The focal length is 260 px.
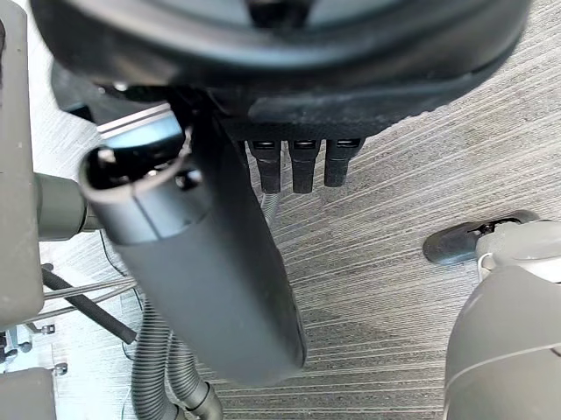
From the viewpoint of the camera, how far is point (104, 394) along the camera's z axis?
42.98 inches

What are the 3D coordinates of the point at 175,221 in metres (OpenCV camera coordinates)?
(-0.020, 0.002, 0.048)

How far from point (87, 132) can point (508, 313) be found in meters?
1.582

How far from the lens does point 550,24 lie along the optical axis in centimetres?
48.4

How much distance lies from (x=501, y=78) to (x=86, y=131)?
1.555 m

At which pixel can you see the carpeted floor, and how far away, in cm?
(420, 157), 59.0 cm

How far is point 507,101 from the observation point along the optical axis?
517 millimetres

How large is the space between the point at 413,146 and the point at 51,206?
644 millimetres

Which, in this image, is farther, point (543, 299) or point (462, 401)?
point (543, 299)

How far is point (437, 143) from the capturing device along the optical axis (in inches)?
22.58

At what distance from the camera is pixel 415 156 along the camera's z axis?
1.952 feet

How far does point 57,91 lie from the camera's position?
2.09 inches

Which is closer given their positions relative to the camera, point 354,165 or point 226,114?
point 226,114

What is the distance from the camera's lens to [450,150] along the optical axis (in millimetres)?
561

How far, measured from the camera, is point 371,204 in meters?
0.639

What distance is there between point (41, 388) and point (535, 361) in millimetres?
335

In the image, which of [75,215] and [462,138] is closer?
[75,215]

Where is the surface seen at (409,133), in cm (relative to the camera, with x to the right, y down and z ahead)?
(28.6, -18.2, 60.2)
